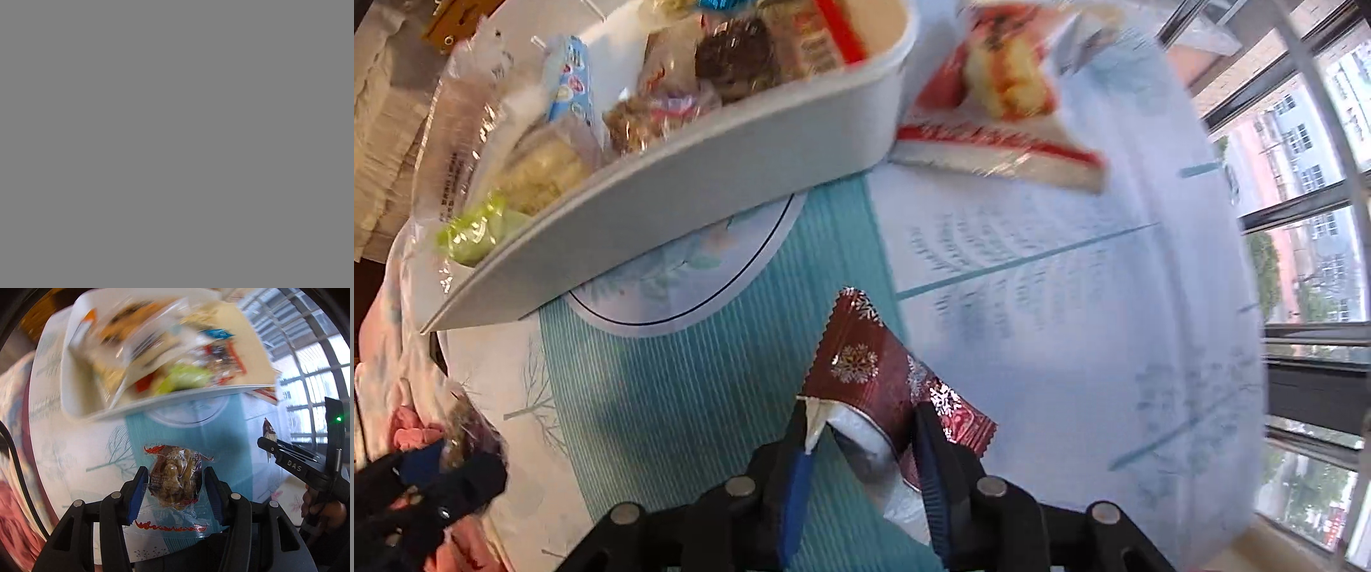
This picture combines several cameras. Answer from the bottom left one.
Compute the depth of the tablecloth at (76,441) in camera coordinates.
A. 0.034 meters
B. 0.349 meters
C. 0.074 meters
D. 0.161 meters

D.

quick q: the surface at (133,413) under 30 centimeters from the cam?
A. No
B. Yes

B.

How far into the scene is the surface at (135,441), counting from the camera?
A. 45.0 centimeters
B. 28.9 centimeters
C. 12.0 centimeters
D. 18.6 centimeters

D.

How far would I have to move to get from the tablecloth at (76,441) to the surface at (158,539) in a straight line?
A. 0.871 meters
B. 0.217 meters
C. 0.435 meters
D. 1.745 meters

B.

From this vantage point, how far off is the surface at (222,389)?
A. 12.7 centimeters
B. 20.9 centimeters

A.

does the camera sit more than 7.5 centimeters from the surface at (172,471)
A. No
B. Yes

B.

